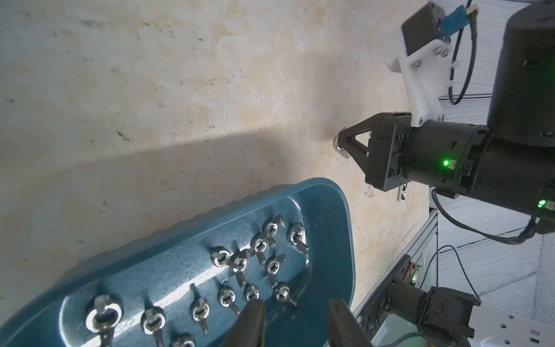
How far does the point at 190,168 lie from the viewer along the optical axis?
17.9 centimetres

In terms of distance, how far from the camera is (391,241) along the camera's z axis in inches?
16.52

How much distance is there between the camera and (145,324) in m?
0.16

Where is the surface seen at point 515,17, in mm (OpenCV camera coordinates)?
(119, -73, 102)

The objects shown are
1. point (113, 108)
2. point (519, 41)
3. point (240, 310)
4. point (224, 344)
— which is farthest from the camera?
point (240, 310)

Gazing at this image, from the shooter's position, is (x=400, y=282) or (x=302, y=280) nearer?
(x=302, y=280)

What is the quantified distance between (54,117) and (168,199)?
0.08 metres

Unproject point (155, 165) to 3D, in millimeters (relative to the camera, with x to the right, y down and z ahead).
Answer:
(-91, -5, 163)

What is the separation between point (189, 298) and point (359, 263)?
10.95 inches

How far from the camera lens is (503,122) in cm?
12.5

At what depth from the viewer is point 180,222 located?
0.17 metres

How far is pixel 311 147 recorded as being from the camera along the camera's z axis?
262 millimetres

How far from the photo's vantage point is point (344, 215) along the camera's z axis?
209 millimetres

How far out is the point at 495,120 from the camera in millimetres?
130

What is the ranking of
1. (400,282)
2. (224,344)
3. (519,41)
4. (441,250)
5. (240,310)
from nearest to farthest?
(224,344), (519,41), (240,310), (400,282), (441,250)

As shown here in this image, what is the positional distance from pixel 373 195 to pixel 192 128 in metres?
0.31

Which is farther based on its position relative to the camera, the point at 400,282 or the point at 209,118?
the point at 400,282

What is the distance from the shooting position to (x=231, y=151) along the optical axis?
0.20m

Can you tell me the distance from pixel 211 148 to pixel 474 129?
20.8 cm

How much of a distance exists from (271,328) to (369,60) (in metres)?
0.37

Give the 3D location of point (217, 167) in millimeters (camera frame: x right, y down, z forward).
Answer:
(-53, -5, 192)

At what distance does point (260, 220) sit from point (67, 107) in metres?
0.16

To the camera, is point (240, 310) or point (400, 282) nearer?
point (240, 310)
